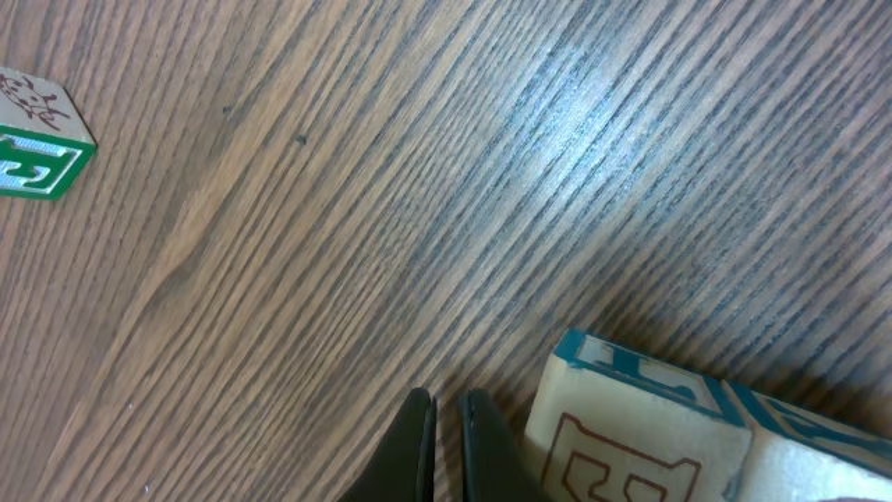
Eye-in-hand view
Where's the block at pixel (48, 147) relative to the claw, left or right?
Left
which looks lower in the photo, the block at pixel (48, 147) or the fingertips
The fingertips
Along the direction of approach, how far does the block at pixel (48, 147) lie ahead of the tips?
About 75 mm
